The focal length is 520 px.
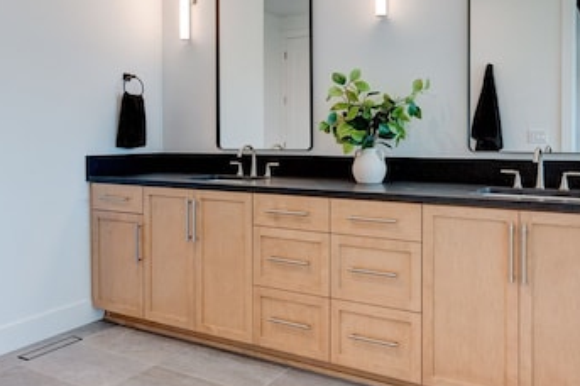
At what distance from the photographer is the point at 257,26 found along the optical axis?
3.16m

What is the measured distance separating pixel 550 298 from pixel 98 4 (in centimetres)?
296

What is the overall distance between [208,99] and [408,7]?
1.48 metres

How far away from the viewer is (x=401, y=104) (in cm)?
257

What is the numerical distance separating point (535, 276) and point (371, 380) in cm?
90

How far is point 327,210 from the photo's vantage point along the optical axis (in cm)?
236

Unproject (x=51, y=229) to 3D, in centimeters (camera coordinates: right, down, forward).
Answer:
(-129, 18, 317)

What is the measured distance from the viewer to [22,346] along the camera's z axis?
121 inches

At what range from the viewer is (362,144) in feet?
8.39

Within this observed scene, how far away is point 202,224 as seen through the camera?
2.84 metres

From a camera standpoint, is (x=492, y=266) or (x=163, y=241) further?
(x=163, y=241)

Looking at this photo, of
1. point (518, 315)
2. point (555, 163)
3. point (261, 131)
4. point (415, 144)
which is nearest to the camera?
point (518, 315)

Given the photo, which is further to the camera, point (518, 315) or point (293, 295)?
point (293, 295)

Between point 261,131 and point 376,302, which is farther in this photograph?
point 261,131

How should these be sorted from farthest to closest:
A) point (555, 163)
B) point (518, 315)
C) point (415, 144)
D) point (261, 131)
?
point (261, 131)
point (415, 144)
point (555, 163)
point (518, 315)

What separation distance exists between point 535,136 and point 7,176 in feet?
8.69

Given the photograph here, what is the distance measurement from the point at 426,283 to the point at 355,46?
1378 millimetres

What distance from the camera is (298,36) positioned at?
3.00 m

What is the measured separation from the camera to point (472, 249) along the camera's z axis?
1986 mm

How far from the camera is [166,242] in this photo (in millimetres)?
2995

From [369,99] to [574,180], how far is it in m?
1.12

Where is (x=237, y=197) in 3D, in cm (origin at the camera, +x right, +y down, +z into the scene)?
(-24, 1, 267)

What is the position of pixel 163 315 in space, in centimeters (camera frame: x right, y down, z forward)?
(-66, 65, 306)
